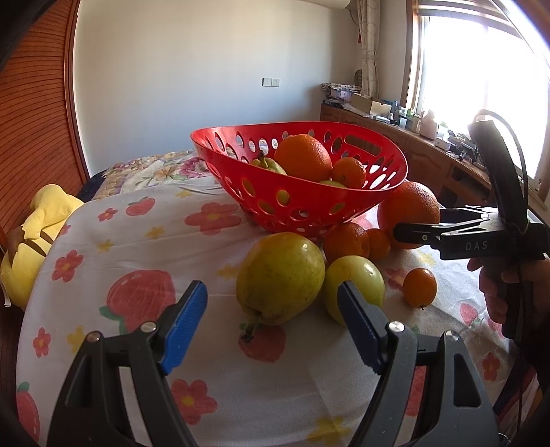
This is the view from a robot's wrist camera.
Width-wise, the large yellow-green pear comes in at 2.5 inches.
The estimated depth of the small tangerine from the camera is 5.7 inches.
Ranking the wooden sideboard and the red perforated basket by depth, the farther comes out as the wooden sideboard.
